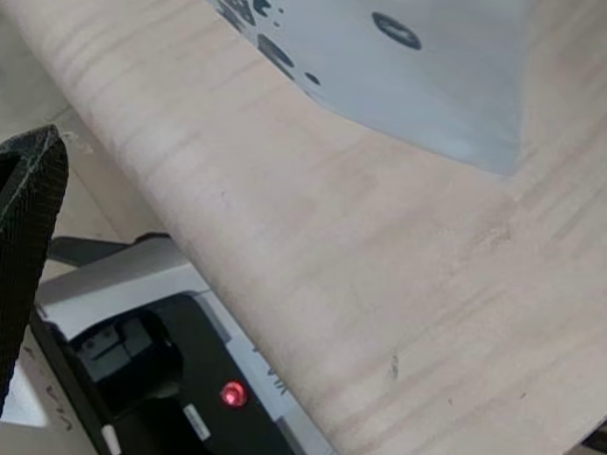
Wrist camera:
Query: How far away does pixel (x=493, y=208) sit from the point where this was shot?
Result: 34.1 centimetres
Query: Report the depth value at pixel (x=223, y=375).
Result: 84.9 centimetres
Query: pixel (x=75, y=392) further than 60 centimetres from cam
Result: nope
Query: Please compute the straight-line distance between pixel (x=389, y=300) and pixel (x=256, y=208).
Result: 7.6 centimetres
